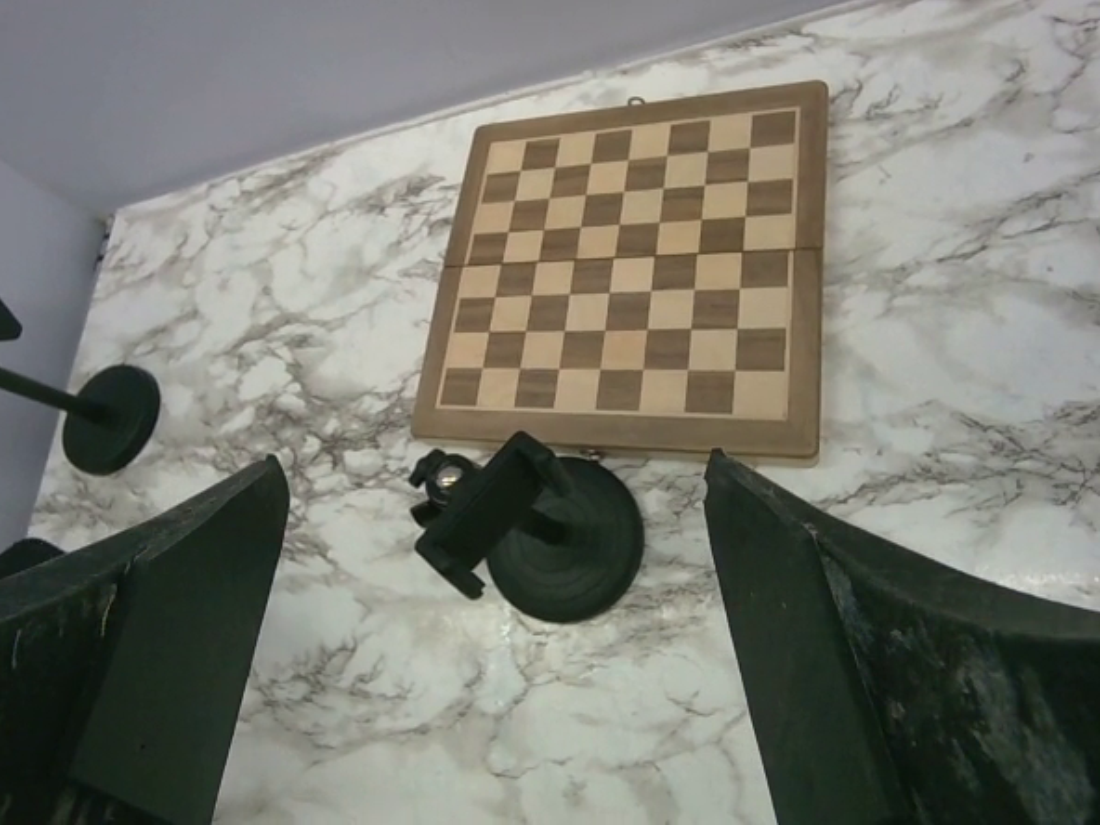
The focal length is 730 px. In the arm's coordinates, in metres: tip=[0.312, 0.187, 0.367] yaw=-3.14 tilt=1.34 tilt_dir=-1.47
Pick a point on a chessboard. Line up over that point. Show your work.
Chessboard: pixel (627, 296)
Where the gripper would land: (732, 644)
Error right in the image ≈ -0.040 m
Error up in the image ≈ 0.236 m
Image right, in the arm's axes = (cos(yaw), sin(yaw)) = (cos(-3.14), sin(-3.14)) = (-1.000, -0.002)
Image up, in the arm's axes = (-sin(yaw), cos(yaw)) = (0.002, -1.000)
Move = error right × image right + error up × image up = -0.040 × (-1.000, -0.002) + 0.236 × (0.002, -1.000) = (0.040, -0.236) m
Goal = tip + move = (0.312, 0.187) + (0.040, -0.236) = (0.352, -0.049) m
Length of the move = √(0.040² + (-0.236)²) = 0.239 m
Lined up to begin with (within 0.02 m)? 0.239 ≥ 0.02, so no
